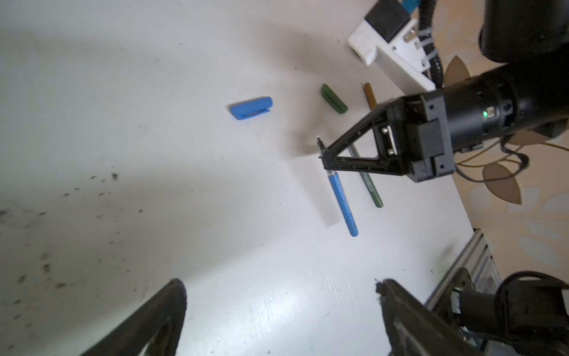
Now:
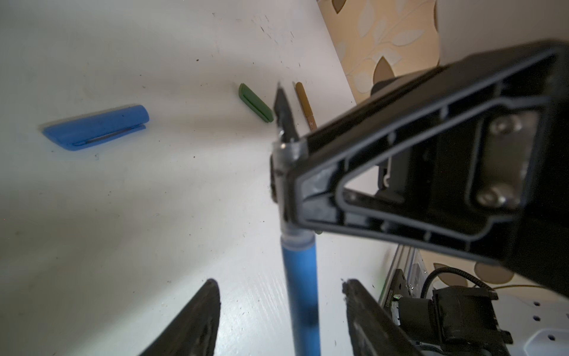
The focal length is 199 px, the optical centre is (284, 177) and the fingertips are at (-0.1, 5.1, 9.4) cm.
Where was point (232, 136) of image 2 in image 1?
[316, 120]
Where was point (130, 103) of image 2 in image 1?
[264, 95]
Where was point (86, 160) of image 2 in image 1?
[243, 126]
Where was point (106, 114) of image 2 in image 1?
[254, 101]
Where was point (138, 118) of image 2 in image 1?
[268, 104]
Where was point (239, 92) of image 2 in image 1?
[321, 90]
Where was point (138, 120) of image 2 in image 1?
[268, 105]
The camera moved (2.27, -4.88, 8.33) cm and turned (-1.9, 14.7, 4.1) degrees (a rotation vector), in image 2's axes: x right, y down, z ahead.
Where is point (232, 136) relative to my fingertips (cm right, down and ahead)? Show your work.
Match in image 1: (316, 120)
Lens distortion: small
Corrected for the turn = (316, 120) rotated by (1.9, -14.7, -4.1) degrees = (260, 113)
Disparity in x = 260 - 232 = 28 px
Pixels from centre = 260 - 284 = -24 px
Depth = (focal length * move right - pixels from centre * move ahead) / disparity = (199 * 2.27 - (-24) * 8.33) / 28 = (451.73 - (-199.92)) / 28 = 651.65 / 28 = 23.3 cm
Right of the camera: about -6.1 cm
Down from the camera: about -4.4 cm
Offset = (right, down, depth) - fingertips = (-6.1, -4.4, 23.3) - (-0.1, 5.1, 9.4) = (-6.0, -9.5, 13.9) cm
Between the fingers? no
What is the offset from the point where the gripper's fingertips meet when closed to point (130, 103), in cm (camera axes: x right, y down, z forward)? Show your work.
Match in image 1: (264, 95)
Lens distortion: small
Corrected for the turn = (264, 95) rotated by (1.9, -14.7, -4.1) degrees = (202, 85)
Disparity in x = 202 - 130 = 72 px
Pixels from centre = 202 - 284 = -82 px
Depth = (focal length * move right - pixels from centre * move ahead) / disparity = (199 * 2.27 - (-82) * 8.33) / 72 = (451.73 - (-683.06)) / 72 = 1134.79 / 72 = 15.8 cm
Right of the camera: about -12.3 cm
Down from the camera: about -5.5 cm
Offset = (right, down, depth) - fingertips = (-12.3, -5.5, 15.8) - (-0.1, 5.1, 9.4) = (-12.2, -10.6, 6.4) cm
Between the fingers? no
